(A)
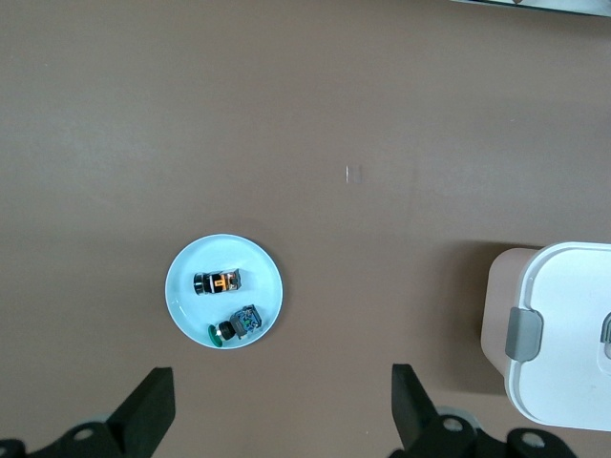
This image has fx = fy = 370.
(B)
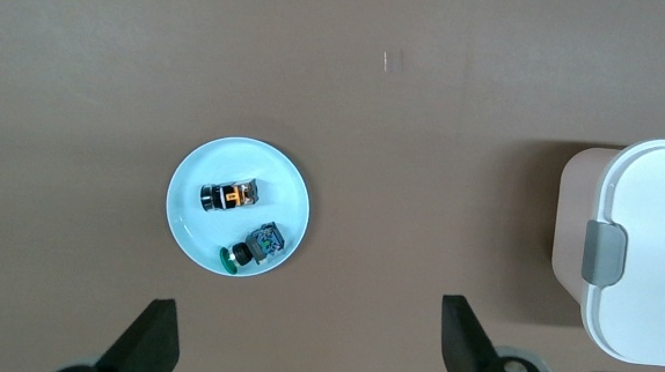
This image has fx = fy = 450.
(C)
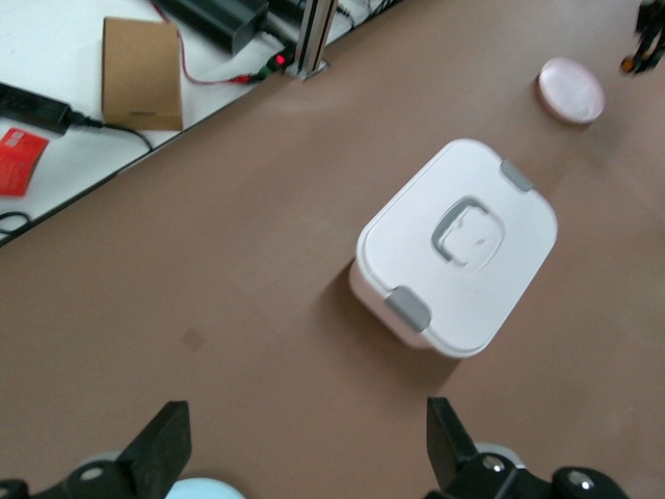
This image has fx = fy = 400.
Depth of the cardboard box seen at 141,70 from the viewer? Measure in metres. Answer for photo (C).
0.680 m.
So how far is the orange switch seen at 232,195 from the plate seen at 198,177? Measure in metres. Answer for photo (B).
0.066 m.
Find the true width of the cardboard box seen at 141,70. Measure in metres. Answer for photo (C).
0.119 m.
